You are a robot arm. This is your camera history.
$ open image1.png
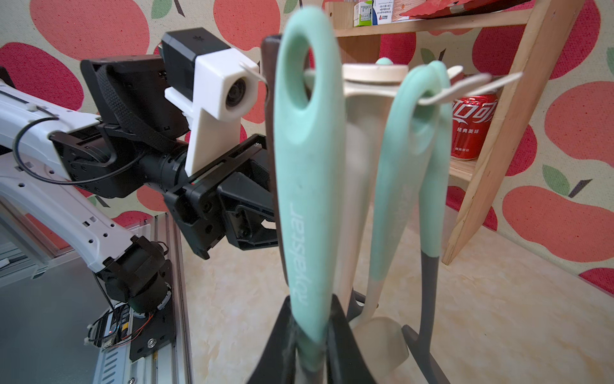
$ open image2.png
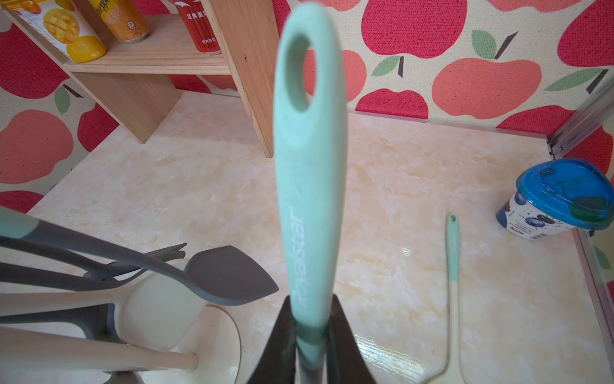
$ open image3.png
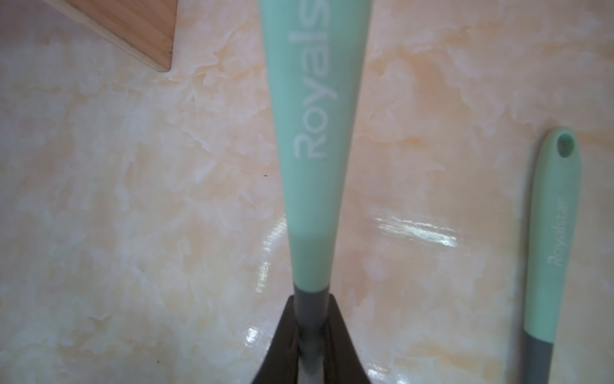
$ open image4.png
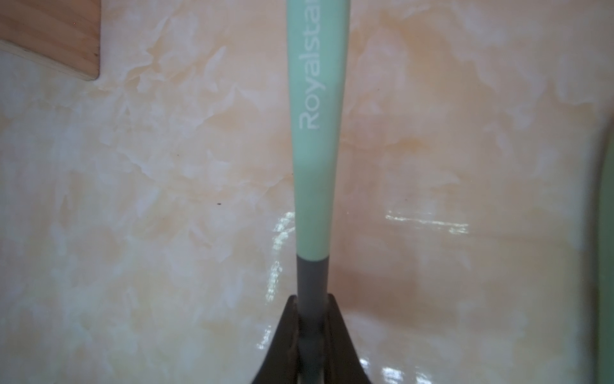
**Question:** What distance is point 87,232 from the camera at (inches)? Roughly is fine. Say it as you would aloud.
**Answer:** Six inches.

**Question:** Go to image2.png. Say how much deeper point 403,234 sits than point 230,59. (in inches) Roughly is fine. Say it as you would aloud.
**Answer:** Two inches.

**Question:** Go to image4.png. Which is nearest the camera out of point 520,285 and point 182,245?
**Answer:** Point 520,285.

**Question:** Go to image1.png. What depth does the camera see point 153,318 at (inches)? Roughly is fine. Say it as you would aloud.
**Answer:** Seventeen inches.

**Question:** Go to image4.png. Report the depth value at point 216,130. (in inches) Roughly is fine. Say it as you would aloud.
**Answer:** Five inches.

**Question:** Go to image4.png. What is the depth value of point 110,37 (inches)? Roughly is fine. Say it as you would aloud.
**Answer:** Six inches.

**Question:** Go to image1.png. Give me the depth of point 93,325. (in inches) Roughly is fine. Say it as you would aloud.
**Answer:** Seventeen inches.

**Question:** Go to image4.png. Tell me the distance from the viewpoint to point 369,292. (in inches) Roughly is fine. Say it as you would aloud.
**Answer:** Four inches.

